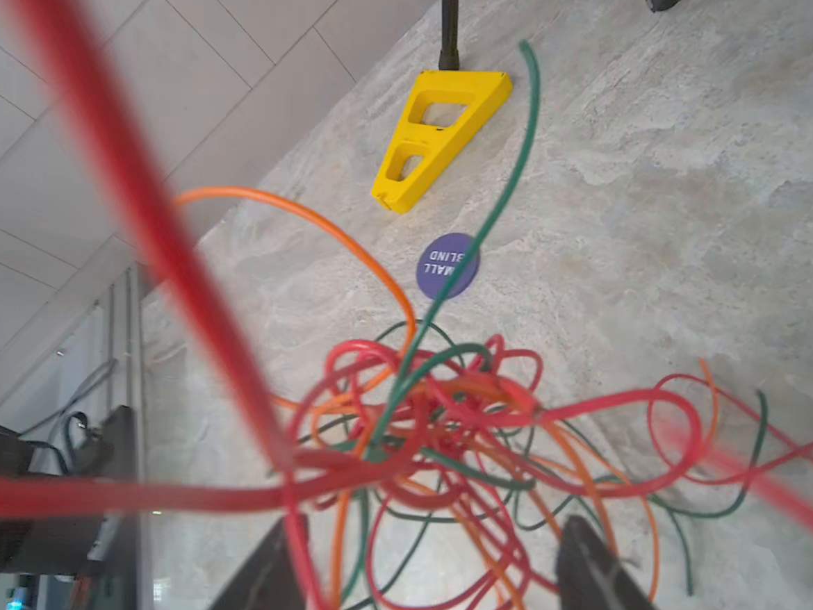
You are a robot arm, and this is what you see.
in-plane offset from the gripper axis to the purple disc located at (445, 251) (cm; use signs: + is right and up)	(1.0, -5.2)
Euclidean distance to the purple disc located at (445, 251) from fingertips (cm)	24.9
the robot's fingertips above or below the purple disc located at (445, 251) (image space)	below
